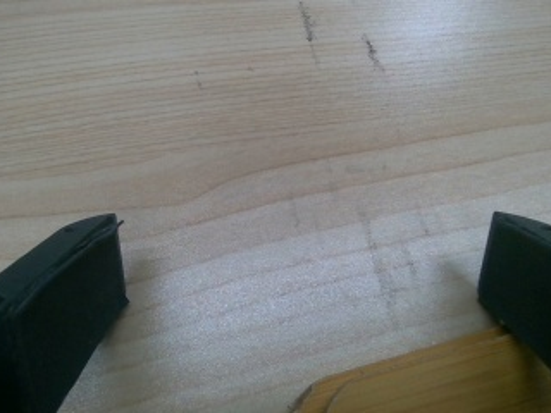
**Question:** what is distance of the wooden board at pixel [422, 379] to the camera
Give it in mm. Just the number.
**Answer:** 84

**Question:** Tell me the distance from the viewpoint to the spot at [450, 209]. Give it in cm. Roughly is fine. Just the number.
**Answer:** 11

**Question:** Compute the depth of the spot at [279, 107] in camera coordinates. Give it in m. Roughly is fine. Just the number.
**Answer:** 0.13

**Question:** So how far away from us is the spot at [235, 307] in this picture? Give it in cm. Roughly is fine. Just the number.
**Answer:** 10

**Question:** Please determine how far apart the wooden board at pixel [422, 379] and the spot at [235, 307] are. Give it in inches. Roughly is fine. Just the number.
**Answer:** 2

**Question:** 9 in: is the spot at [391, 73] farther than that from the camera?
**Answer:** No.

